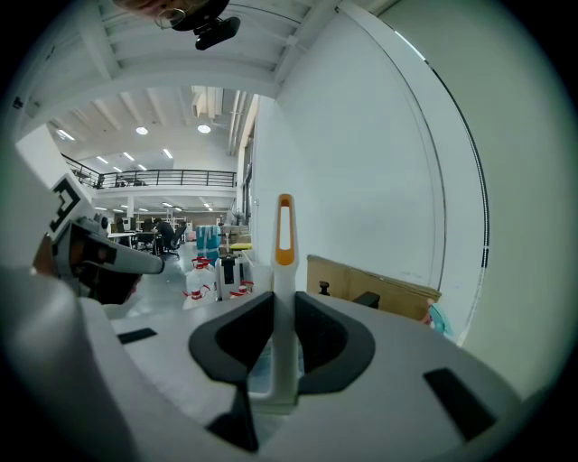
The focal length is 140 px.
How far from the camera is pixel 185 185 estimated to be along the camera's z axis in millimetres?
4612

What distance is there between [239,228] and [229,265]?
6.028ft

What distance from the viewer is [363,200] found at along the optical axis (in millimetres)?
449

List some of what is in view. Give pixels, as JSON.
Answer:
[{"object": "squeegee handle", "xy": [284, 261]}]

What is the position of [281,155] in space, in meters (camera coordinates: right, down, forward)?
(-0.076, -0.651, 1.133)

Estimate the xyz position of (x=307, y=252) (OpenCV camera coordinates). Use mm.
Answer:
(102, 137, 774)

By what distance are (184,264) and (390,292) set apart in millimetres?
3327

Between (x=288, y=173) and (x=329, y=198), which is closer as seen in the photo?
(x=329, y=198)

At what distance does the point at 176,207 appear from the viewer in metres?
5.018

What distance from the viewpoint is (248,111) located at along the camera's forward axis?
10.419ft

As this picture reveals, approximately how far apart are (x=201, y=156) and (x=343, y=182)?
20.008ft

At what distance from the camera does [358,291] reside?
425 mm

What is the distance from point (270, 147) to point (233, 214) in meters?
3.403

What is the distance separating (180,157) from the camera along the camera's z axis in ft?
13.606

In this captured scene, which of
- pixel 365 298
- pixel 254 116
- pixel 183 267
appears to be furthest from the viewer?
pixel 254 116

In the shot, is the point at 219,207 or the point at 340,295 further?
the point at 219,207

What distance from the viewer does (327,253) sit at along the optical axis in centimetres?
62.1

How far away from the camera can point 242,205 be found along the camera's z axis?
484.4 centimetres
